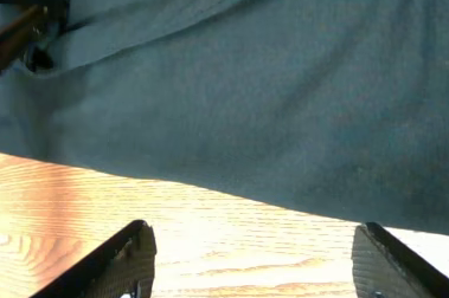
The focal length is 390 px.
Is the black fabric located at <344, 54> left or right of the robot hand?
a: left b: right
b
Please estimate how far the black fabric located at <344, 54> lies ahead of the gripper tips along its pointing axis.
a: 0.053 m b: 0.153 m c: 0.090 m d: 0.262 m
c
